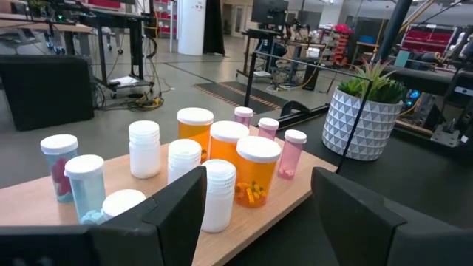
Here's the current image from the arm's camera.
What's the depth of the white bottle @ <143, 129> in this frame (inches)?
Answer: ~10.1 in
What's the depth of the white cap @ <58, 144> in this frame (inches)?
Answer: ~8.8 in
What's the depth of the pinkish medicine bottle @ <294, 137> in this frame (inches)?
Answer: ~13.1 in
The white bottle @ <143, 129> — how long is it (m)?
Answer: ~0.064 m
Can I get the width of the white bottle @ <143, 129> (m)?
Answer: ~0.032 m
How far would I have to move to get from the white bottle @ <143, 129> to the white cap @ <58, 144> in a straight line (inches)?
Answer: ~3.0 in
